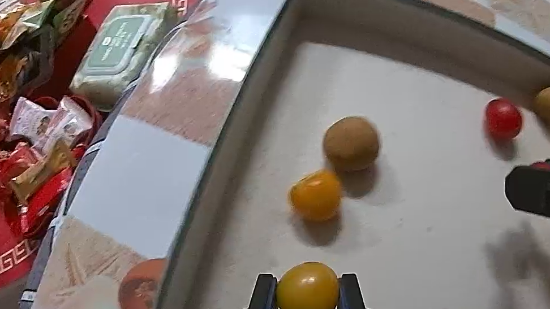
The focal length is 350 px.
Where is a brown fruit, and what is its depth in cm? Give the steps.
Pixel: (351, 143)
Edge pixels: (322, 149), (380, 140)
Size in pixels = sqrt((380 - 322)**2 + (149 - 140)**2) = 59 px
True size ~ 2.6 cm
Depth = focal length * true size / size in pixels = 350 * 2.6 / 59 = 15.4 cm
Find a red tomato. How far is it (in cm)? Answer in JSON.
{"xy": [503, 117], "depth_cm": 16.1}
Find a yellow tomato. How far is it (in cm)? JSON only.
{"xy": [308, 294], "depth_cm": 10.7}
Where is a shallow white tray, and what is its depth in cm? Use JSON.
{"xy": [418, 69], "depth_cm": 18.7}
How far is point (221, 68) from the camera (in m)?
0.183
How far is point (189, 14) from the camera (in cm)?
19.6
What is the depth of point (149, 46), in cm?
34.8
